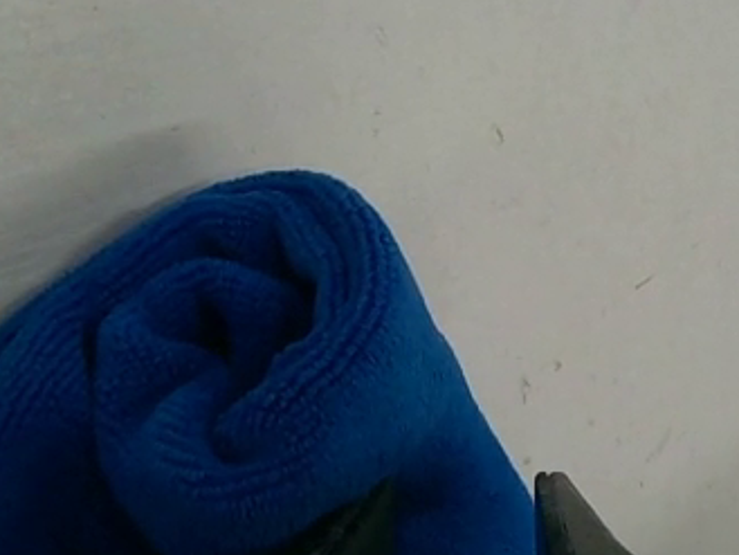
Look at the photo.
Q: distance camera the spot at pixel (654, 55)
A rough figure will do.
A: Roughly 25 cm from the viewpoint.
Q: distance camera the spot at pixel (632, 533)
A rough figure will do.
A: Roughly 27 cm from the viewpoint.
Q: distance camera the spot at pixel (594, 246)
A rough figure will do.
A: Roughly 24 cm from the viewpoint.
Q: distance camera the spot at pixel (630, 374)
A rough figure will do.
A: Roughly 26 cm from the viewpoint.
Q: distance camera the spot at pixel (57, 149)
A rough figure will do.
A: Roughly 14 cm from the viewpoint.
